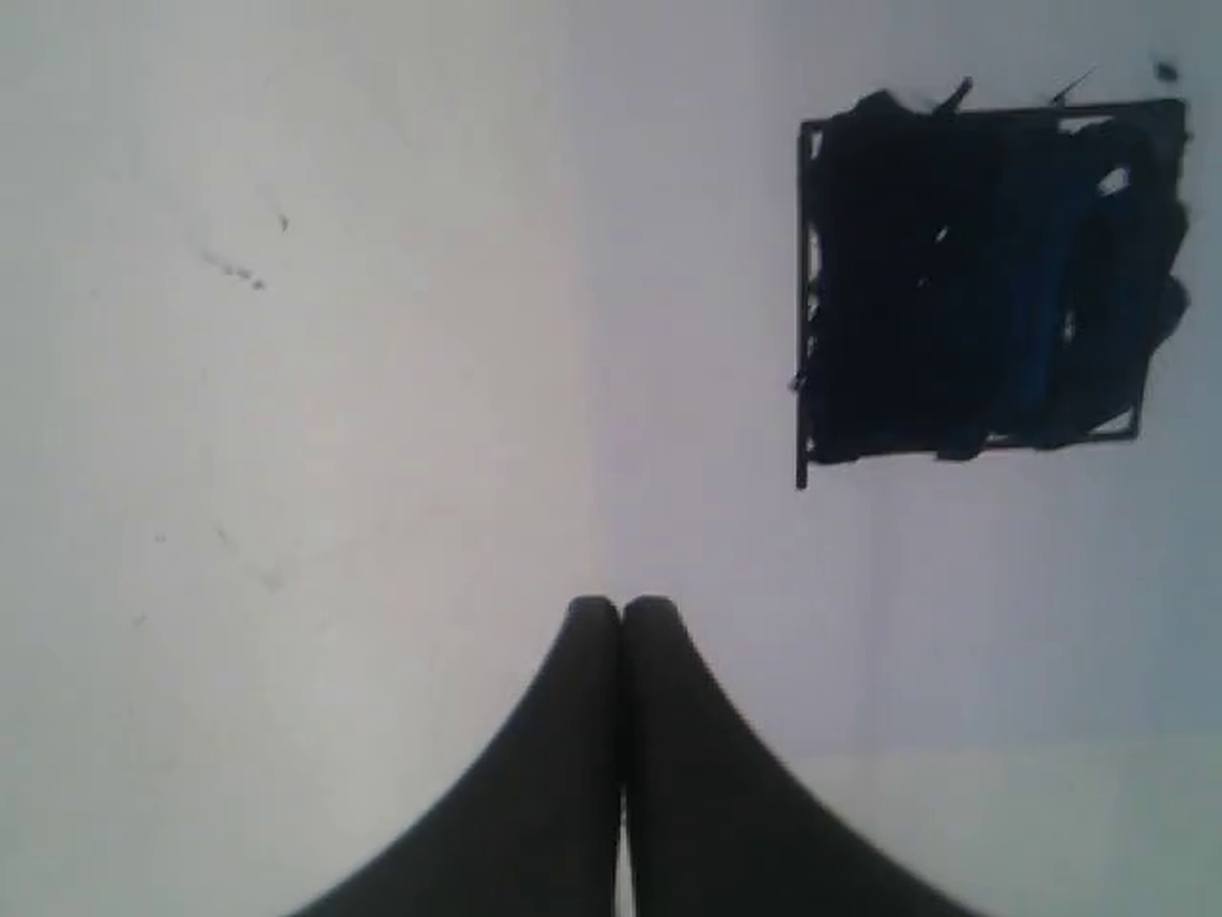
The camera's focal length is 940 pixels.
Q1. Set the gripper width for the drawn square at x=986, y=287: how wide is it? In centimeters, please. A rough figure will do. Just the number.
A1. 9

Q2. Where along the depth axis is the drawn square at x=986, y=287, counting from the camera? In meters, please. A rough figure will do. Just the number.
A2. 0.21

